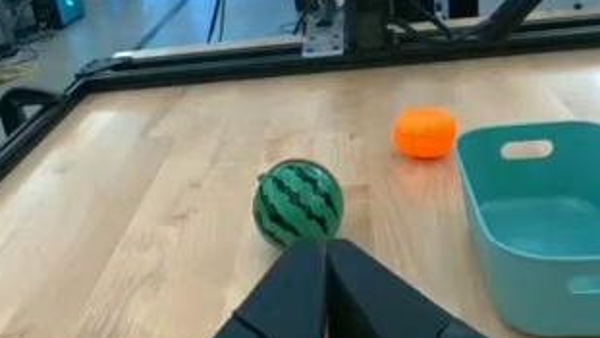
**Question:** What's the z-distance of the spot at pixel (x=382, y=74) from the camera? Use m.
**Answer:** Approximately 0.726 metres

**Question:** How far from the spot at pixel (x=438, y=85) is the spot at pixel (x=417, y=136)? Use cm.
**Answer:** Approximately 17.9 centimetres

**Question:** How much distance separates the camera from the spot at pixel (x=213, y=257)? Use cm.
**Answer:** Approximately 43.4 centimetres

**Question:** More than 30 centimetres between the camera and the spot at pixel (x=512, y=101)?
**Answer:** Yes

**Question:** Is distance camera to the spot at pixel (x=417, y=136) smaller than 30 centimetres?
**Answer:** No

